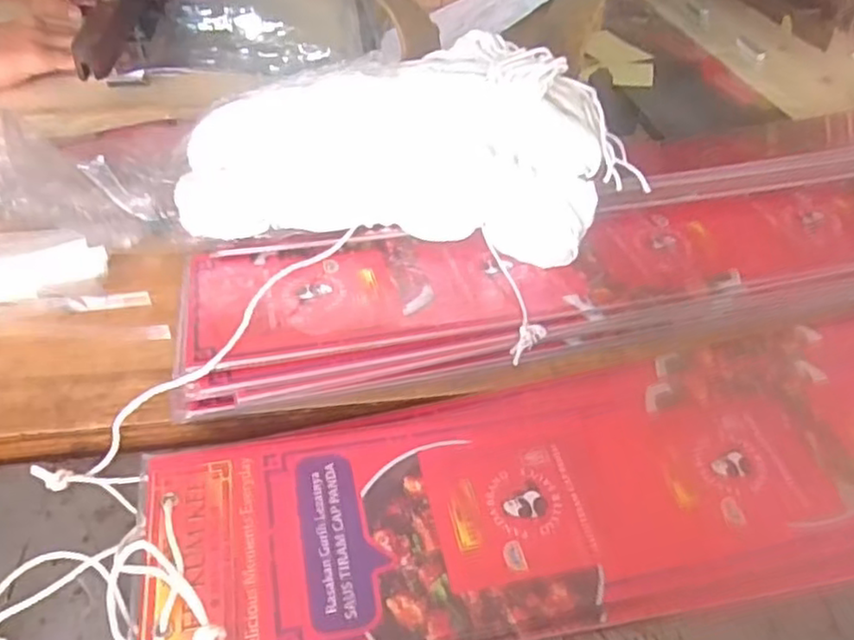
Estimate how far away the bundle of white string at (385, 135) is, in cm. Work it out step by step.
Opposite edges: (186, 144), (649, 183)
Real size ≈ 28.0 cm
Size in pixels = √((649 - 186)² + (183 - 144)²) = 465 px
Focal length ≈ 670 px
Depth = focal length × real size / size in pixels = 670 × 28.0 / 465 = 40.3 cm
